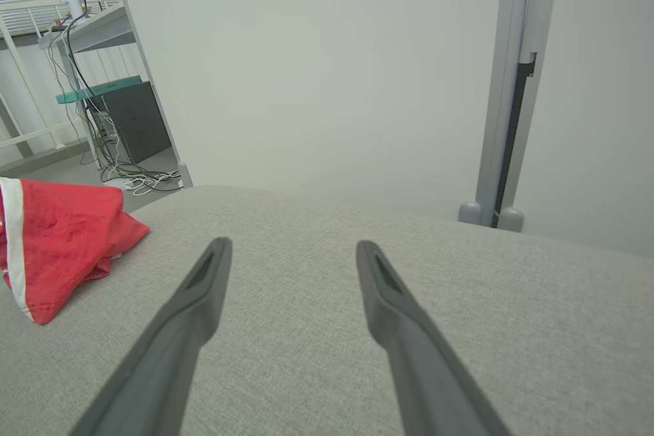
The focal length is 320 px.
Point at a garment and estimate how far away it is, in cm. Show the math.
Pixel: (55, 243)
Opposite edges: (10, 178), (96, 279)
Apparent span = √((96 - 10)² + (279 - 178)²) = 133 px
Actual span ≈ 14.0 cm
Distance from the camera = focal length × actual span / apparent span = 320 × 14.0 / 133 = 33.7 cm
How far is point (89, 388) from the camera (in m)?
0.237
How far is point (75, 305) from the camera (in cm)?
32.7
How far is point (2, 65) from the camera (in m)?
2.463
